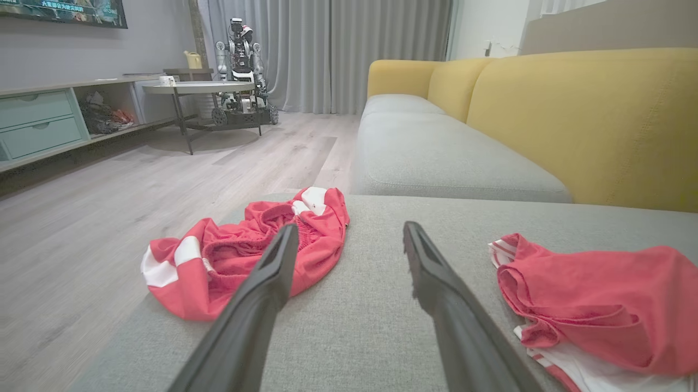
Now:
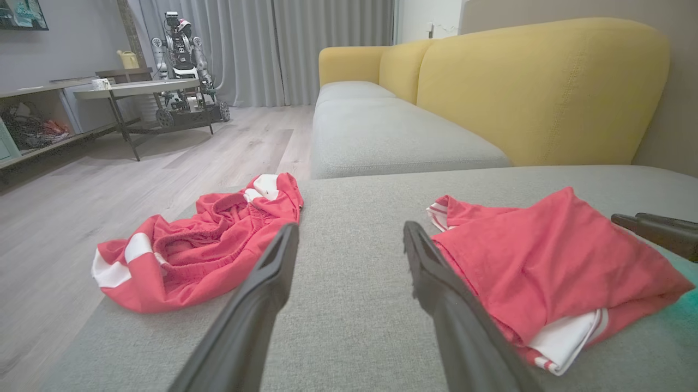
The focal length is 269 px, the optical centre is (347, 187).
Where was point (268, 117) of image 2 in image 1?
[313, 124]
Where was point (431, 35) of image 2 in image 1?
[487, 53]
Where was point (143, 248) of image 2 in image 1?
[193, 253]
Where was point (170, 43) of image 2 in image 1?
[232, 47]
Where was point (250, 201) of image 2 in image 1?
[297, 214]
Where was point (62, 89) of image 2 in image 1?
[133, 82]
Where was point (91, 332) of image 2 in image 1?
[134, 329]
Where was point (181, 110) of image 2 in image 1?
[234, 110]
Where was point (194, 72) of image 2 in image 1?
[250, 75]
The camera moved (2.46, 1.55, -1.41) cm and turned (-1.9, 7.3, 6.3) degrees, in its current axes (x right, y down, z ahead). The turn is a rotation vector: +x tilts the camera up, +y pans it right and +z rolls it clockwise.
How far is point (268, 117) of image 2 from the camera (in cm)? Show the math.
In image 1: (313, 124)
Lens distortion: small
Without the rotation = (313, 124) rotated by (1.9, -7.3, -6.3) degrees = (270, 119)
Disparity in x = 270 - 268 = 2 px, too small to triangulate
Depth ~ 280.4 cm
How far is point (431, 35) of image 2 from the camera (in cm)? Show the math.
In image 1: (487, 53)
Lens distortion: small
Without the rotation = (487, 53) rotated by (1.9, -7.3, -6.3) degrees = (433, 37)
Disparity in x = 433 - 431 = 2 px, too small to triangulate
Depth ~ 202.5 cm
